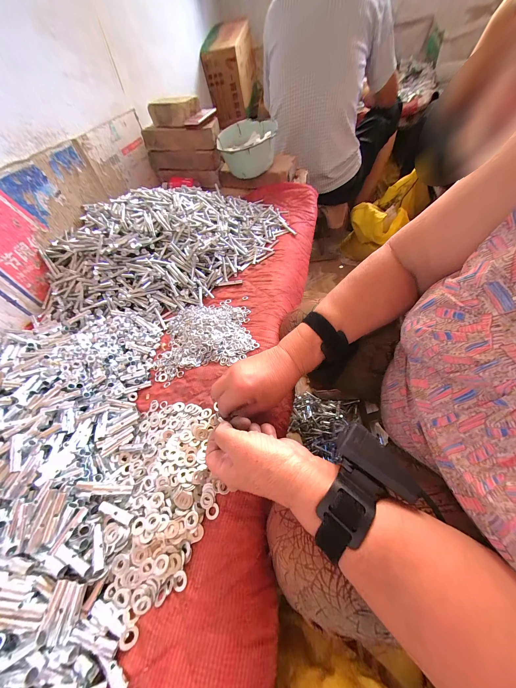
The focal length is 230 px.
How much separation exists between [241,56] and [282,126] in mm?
781

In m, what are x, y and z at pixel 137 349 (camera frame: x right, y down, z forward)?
(-0.227, 0.010, 0.426)

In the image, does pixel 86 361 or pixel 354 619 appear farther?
pixel 86 361

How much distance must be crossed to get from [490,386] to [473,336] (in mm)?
40

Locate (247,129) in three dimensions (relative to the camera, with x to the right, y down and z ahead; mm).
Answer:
(-34, -724, 759)

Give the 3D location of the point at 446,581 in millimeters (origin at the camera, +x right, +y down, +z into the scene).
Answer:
(120, 151, 143)

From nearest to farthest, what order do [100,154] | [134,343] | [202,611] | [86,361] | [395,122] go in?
1. [202,611]
2. [86,361]
3. [134,343]
4. [100,154]
5. [395,122]

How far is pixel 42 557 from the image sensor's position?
22.8cm

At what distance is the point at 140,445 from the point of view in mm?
307

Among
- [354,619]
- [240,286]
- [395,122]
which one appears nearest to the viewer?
[354,619]

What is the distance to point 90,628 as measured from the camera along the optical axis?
209 millimetres

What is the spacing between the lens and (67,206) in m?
0.539

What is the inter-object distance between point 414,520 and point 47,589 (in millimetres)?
345

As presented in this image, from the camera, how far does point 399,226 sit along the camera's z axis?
0.897 meters

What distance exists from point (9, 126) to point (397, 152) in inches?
63.09

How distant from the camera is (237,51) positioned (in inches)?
45.63

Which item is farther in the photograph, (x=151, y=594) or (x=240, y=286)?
(x=240, y=286)

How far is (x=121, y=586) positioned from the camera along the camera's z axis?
0.741 feet

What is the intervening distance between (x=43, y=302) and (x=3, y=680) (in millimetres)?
551

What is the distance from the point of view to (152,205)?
539mm

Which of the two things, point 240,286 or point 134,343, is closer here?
point 134,343

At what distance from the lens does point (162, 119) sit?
0.686 metres

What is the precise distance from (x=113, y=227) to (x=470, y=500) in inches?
27.06
